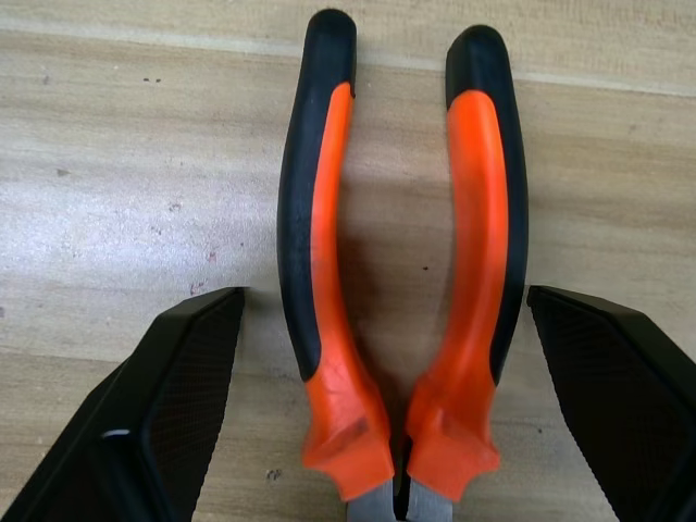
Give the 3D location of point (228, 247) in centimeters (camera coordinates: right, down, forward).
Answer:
(-2.8, -0.3, 10.7)

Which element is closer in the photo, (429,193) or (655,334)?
(655,334)

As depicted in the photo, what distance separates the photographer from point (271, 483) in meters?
0.106

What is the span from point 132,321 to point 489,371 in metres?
0.085

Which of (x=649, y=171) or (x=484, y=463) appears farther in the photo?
(x=649, y=171)

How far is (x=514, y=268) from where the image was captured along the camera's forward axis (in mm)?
92

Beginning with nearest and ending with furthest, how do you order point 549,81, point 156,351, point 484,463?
point 156,351 → point 484,463 → point 549,81

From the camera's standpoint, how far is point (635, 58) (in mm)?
113

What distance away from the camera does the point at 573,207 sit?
11.1cm

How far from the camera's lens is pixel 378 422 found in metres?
0.089

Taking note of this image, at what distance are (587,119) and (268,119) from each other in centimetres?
8.4

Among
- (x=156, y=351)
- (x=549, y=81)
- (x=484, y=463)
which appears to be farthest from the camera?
(x=549, y=81)

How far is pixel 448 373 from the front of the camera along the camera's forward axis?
0.091 meters

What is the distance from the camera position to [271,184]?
0.354 feet

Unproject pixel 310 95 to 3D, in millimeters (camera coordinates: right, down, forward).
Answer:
(-7, -35, 91)

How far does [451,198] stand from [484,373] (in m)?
0.044

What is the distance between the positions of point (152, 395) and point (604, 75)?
12.9 cm

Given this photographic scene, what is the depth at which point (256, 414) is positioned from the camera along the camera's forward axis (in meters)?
0.106

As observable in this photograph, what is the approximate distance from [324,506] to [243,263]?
0.209 ft

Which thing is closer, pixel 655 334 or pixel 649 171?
pixel 655 334

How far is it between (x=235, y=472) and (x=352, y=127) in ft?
0.298

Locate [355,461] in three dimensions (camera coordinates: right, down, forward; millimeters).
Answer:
(3, 41, 88)

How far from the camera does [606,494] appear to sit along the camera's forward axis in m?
0.073
